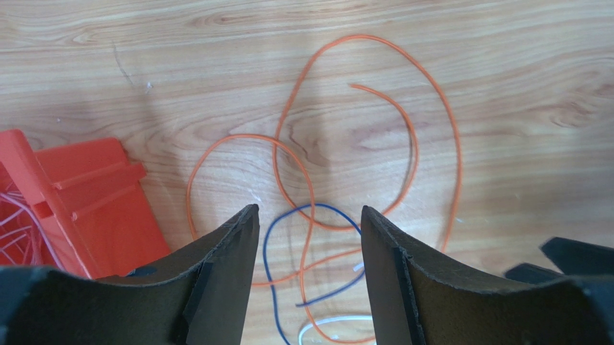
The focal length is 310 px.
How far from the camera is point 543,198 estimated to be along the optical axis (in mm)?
210

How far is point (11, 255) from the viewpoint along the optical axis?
0.718 ft

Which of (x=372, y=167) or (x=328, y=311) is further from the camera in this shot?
(x=328, y=311)

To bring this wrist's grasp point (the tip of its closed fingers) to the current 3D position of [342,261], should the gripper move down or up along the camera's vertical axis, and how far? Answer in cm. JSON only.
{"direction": "down", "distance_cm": 4.3}

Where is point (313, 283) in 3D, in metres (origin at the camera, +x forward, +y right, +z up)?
(0.226, 0.002, -0.079)

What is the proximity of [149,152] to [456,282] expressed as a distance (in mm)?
201

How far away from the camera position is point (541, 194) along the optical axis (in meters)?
0.209

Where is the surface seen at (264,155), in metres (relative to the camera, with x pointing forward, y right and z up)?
(0.205, -0.031, 0.013)

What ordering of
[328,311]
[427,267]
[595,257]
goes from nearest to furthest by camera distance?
[427,267] < [595,257] < [328,311]

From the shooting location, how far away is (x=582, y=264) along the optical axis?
18.5 cm

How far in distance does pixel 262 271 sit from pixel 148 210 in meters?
0.089

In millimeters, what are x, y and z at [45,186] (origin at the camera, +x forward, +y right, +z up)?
(132, -114, -5)

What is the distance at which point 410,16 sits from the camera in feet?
0.606

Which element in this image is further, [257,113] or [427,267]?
[257,113]

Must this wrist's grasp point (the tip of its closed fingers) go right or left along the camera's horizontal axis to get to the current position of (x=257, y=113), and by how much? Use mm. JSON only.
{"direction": "left", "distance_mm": 33}

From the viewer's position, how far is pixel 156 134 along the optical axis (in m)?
0.203

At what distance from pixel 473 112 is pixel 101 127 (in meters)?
0.241

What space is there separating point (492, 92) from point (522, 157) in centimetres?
4.8

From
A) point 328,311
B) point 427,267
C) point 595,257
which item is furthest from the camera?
point 328,311

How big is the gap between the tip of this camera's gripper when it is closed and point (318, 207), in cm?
6.4

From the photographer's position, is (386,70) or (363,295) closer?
(386,70)

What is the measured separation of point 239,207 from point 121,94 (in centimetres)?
10.5

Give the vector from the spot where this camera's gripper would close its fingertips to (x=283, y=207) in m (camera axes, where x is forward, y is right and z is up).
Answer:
(0.064, -0.018, -0.003)

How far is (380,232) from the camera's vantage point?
11.0cm

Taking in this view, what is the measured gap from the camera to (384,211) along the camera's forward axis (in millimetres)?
213

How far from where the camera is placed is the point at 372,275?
4.86 inches

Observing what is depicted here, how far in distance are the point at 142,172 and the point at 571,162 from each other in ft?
0.925
